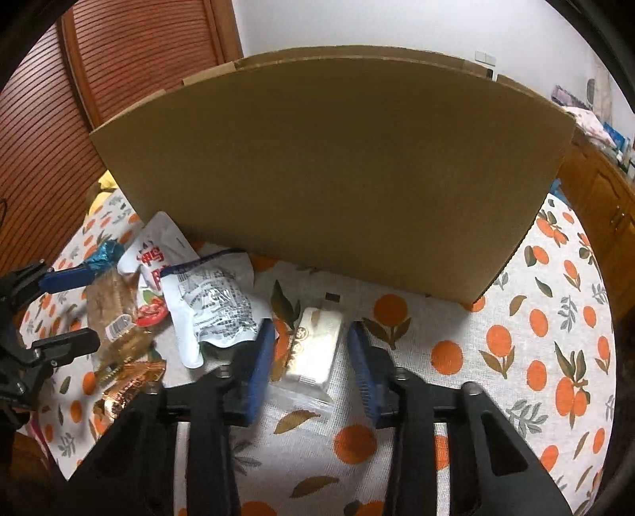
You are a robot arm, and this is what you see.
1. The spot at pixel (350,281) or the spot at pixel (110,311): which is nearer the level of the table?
spot at pixel (350,281)
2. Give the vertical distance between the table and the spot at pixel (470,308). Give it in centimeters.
0.0
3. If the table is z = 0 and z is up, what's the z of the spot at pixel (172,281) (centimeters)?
1.6
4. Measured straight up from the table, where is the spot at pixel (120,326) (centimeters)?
2.1
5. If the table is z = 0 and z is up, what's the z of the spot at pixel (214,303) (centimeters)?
1.9
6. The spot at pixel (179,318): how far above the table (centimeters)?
2.2
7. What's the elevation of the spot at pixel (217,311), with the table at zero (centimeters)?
1.9
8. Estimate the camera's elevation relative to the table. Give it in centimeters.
12.8
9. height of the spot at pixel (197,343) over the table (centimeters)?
1.9
